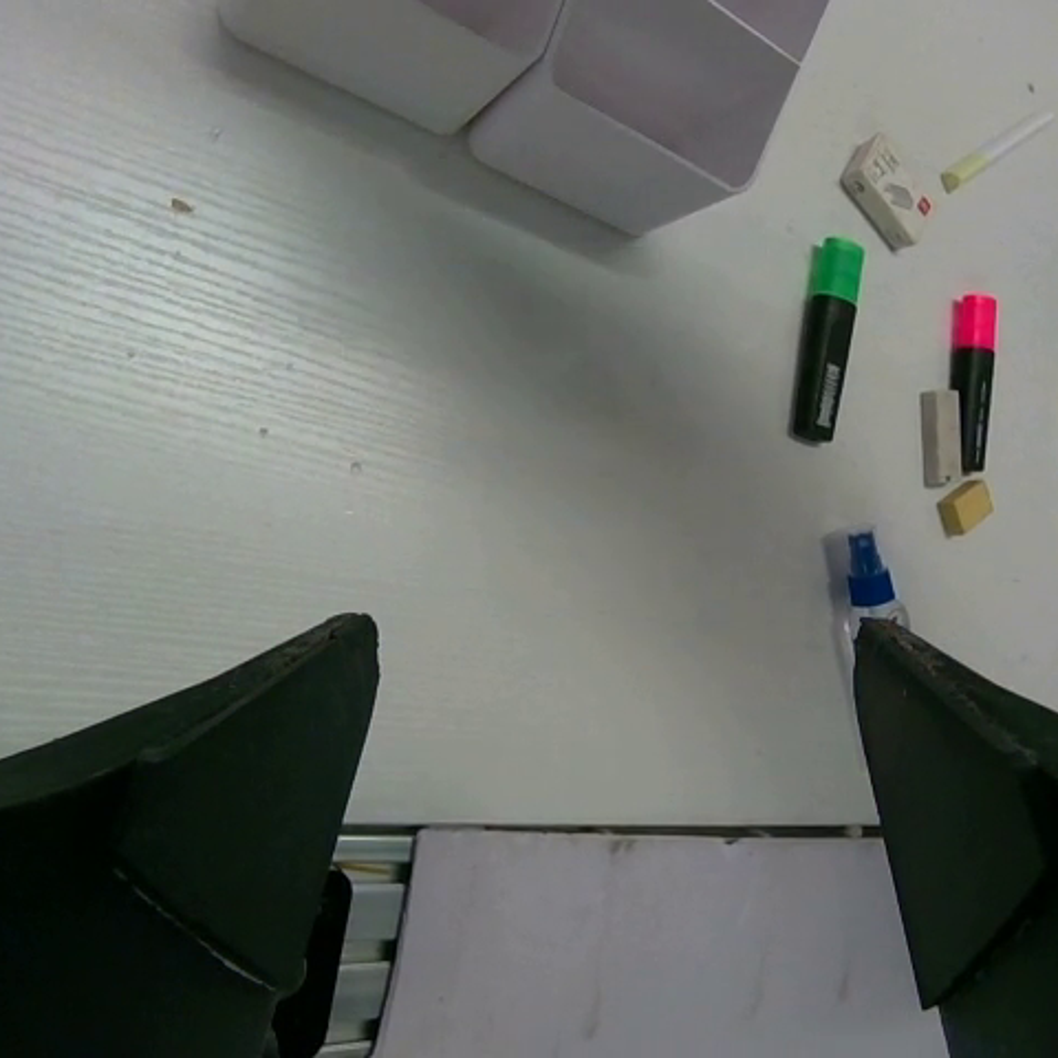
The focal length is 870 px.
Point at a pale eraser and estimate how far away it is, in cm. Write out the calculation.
Position in the image: (940, 417)
Edge pixels: (939, 390), (943, 483)
Span in the image = sqrt((943 - 939)^2 + (483 - 390)^2) = 93 px
Physical span ≈ 5.3 cm
Depth = focal length * physical span / span in the image = 870 * 5.3 / 93 = 49.6 cm
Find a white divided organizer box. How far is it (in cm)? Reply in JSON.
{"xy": [430, 60], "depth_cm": 29.3}
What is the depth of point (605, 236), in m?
0.386
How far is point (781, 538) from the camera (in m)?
0.446
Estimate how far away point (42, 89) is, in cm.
27.2
